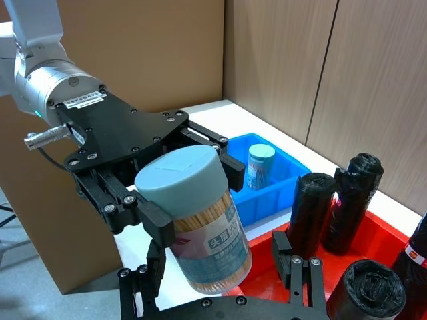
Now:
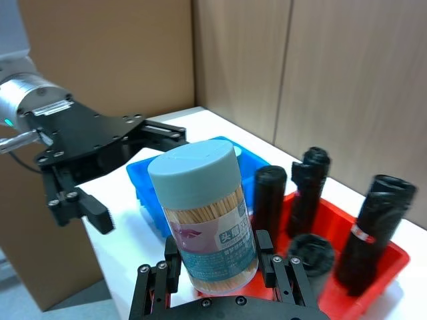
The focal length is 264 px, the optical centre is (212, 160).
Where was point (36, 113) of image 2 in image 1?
[67, 105]
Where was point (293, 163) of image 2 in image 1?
[337, 169]
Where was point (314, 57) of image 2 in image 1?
[362, 52]
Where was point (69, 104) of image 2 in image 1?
[103, 96]
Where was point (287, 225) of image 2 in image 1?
[323, 235]
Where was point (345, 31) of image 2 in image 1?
[403, 23]
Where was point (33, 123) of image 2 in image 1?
[64, 116]
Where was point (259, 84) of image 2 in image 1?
[295, 80]
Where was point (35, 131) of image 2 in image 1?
[66, 125]
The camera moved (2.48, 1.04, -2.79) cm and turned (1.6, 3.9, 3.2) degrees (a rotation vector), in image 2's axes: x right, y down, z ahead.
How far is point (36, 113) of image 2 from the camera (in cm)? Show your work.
Same point in image 1: (67, 105)
Lens distortion: small
Without the rotation = (67, 105) rotated by (-1.6, -3.9, -3.2) degrees = (41, 119)
Parallax in y = 119 - 113 = 6 px, too small to triangulate
Estimated depth ≈ 22.4 cm
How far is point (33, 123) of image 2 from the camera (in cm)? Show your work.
Same point in image 1: (64, 116)
Lens distortion: small
Without the rotation = (64, 116) rotated by (-1.6, -3.9, -3.2) degrees = (38, 131)
Parallax in y = 131 - 123 = 8 px, too small to triangulate
Estimated depth ≈ 21.7 cm
